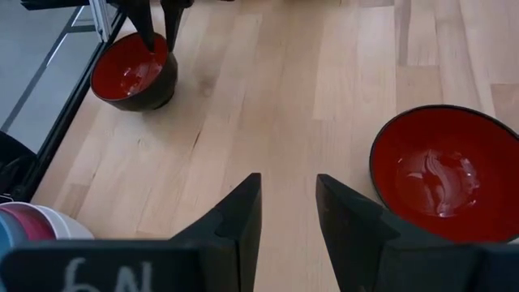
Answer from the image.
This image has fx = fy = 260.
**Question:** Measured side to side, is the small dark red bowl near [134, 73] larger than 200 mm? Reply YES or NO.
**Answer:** NO.

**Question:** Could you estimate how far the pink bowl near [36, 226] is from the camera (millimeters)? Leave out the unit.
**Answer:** 238

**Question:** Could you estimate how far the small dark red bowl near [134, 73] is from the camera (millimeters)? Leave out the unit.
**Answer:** 375

